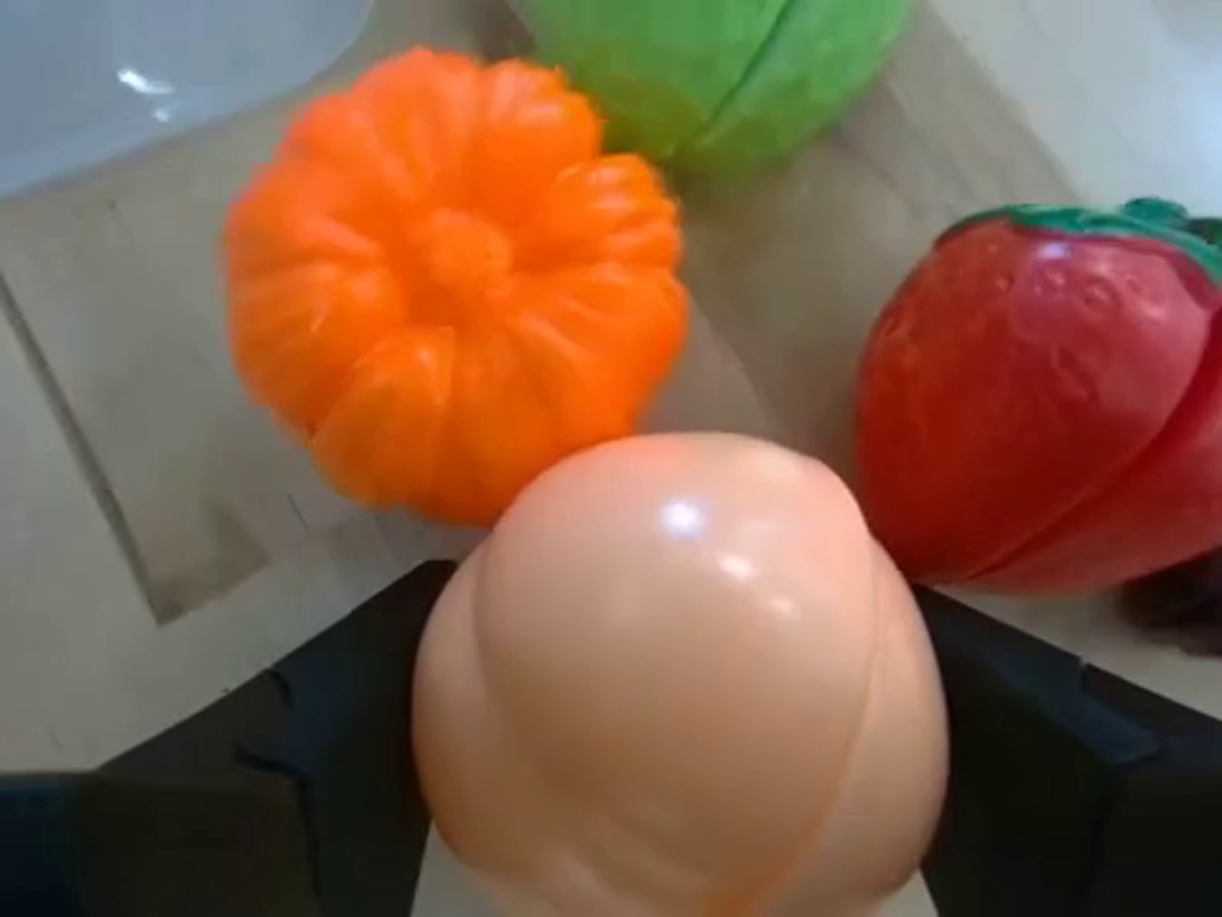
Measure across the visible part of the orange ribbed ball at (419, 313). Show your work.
True span ≈ 4.6 cm
Edges: (291, 429), (603, 147)
Span in the image = √((603 − 291)² + (429 − 147)²) = 421 px
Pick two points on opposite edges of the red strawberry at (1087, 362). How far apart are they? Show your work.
True span ≈ 4.0 cm
Edges: (1087, 210), (1087, 589)
Span in the image = 589 − 210 = 379 px
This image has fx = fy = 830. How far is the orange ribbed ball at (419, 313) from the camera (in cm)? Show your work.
Depth = focal length × true span ÷ span in the image = 830 × 4.6 ÷ 421 = 9.1 cm
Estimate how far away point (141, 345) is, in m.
0.12
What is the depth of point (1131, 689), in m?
0.07
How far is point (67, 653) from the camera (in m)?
0.11
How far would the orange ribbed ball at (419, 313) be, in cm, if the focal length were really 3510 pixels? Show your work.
Depth = focal length × true span ÷ span in the image = 3510 × 4.6 ÷ 421 = 38.4 cm
